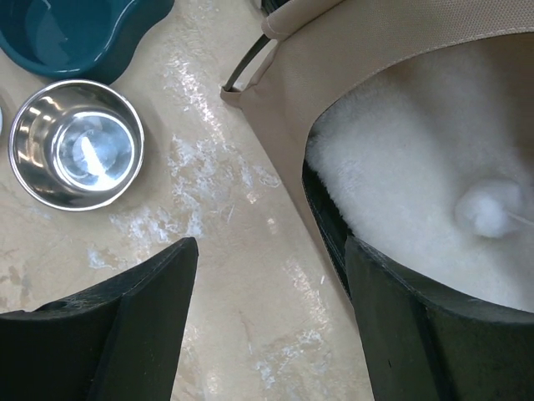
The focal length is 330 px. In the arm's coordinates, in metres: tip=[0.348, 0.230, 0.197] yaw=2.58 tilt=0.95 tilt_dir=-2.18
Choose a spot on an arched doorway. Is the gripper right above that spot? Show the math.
Arched doorway: pixel (325, 210)
Going straight down, the gripper lands at: (259, 236)
Error right in the image ~ 0.063 m
Error up in the image ~ 0.026 m
Image right, in the arm's axes = (cos(yaw), sin(yaw)) = (cos(2.58), sin(2.58)) = (-0.846, 0.533)
Image up, in the arm's axes = (-sin(yaw), cos(yaw)) = (-0.533, -0.846)
Move = error right * image right + error up * image up = 0.063 * (-0.846, 0.533) + 0.026 * (-0.533, -0.846) = (-0.067, 0.012) m
New position = tip + move = (0.348, 0.230) + (-0.067, 0.012) = (0.281, 0.242) m
Length of the move = sqrt((-0.067)**2 + 0.012**2) = 0.068 m
Lined up (within 0.02 m)? 0.068 >= 0.02, so no
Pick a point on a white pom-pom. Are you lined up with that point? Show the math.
White pom-pom: pixel (488, 210)
Going straight down, the gripper lands at: (259, 236)
Error right in the image ~ 0.137 m
Error up in the image ~ 0.019 m
Image right, in the arm's axes = (cos(yaw), sin(yaw)) = (cos(2.58), sin(2.58)) = (-0.846, 0.533)
Image up, in the arm's axes = (-sin(yaw), cos(yaw)) = (-0.533, -0.846)
Move = error right * image right + error up * image up = 0.137 * (-0.846, 0.533) + 0.019 * (-0.533, -0.846) = (-0.126, 0.057) m
New position = tip + move = (0.348, 0.230) + (-0.126, 0.057) = (0.222, 0.287) m
Length of the move = sqrt((-0.126)**2 + 0.057**2) = 0.138 m
Lined up (within 0.02 m)? 0.138 >= 0.02, so no
